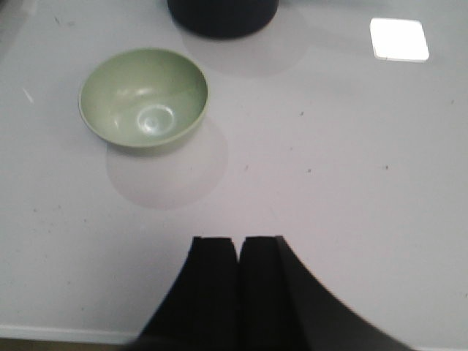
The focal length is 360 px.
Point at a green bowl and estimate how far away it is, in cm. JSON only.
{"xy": [143, 99], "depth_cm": 44.5}
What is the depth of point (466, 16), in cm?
53.8
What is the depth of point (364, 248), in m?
0.363
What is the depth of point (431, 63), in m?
0.489
